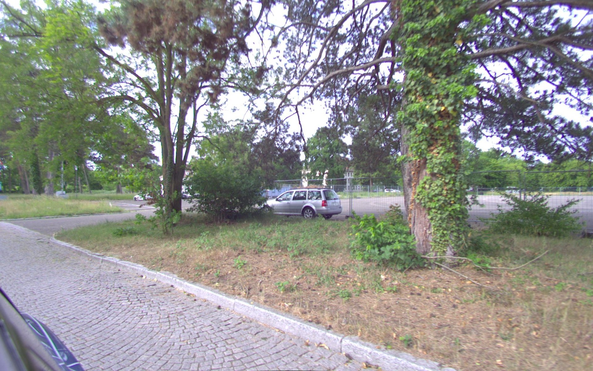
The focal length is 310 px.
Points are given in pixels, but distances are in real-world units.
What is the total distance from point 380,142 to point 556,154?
21.6ft

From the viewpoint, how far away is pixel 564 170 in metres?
9.96

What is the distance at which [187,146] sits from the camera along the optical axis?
14.8 m

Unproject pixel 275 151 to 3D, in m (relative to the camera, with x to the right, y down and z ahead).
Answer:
(-0.60, -1.17, 11.23)

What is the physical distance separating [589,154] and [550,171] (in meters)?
2.00

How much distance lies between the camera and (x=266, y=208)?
13942 millimetres

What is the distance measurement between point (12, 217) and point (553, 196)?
25194 millimetres

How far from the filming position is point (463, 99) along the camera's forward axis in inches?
154

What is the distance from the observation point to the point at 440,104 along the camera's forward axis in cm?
418

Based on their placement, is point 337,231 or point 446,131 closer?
point 446,131

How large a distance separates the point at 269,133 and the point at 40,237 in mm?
8867

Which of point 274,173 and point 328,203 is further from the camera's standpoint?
point 328,203

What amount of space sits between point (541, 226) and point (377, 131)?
7.00m

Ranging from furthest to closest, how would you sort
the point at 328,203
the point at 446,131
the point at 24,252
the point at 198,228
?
the point at 328,203, the point at 198,228, the point at 24,252, the point at 446,131

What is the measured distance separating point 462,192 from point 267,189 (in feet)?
34.7

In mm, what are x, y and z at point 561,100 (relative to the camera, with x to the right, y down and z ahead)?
(6882, -2085, 7849)

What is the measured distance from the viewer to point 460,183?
13.9 feet

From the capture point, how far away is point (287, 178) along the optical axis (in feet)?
38.4

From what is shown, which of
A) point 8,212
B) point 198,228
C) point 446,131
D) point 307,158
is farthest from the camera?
point 8,212

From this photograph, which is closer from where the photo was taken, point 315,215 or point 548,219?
point 548,219

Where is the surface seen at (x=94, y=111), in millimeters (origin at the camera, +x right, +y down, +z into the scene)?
(-6237, -2226, 9707)

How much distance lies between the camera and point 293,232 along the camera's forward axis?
8514 mm

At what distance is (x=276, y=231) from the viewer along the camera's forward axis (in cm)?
886
